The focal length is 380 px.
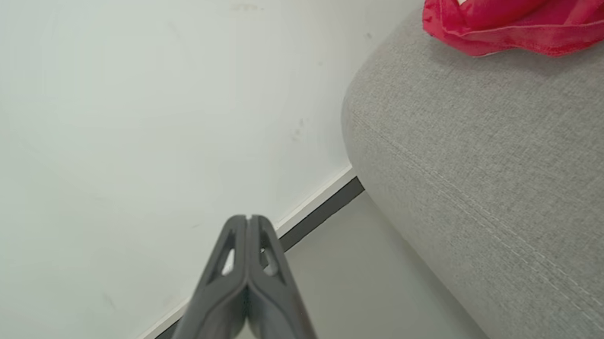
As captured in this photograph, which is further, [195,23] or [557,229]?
[195,23]

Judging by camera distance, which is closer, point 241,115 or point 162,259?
point 241,115

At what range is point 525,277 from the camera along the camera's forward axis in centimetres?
20.9

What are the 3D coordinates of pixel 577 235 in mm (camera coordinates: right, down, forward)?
(131, 32, 189)

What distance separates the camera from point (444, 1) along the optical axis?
0.287 m

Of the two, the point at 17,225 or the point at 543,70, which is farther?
the point at 17,225

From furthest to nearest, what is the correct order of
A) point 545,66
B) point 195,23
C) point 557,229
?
point 195,23 → point 545,66 → point 557,229

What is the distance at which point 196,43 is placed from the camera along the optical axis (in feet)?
1.937

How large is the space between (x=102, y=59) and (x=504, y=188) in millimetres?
570

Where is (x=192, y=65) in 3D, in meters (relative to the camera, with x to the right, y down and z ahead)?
(-0.180, -0.169, 0.602)

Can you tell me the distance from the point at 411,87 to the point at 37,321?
88.7cm

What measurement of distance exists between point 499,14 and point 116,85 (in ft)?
1.758

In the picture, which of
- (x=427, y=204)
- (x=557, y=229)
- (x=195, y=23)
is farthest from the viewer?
(x=195, y=23)

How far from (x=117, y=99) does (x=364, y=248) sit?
50.9cm

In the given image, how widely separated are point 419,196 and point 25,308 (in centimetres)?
84.9

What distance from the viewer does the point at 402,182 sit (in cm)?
31.9

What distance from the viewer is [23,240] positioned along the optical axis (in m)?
0.645

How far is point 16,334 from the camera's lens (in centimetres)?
73.1

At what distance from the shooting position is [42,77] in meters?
0.544

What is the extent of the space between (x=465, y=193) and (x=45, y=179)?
26.13 inches

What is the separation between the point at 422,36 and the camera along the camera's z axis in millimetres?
360

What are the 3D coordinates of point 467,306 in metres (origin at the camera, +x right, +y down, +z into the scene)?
(0.124, 0.104, 0.289)

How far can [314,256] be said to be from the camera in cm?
77.2
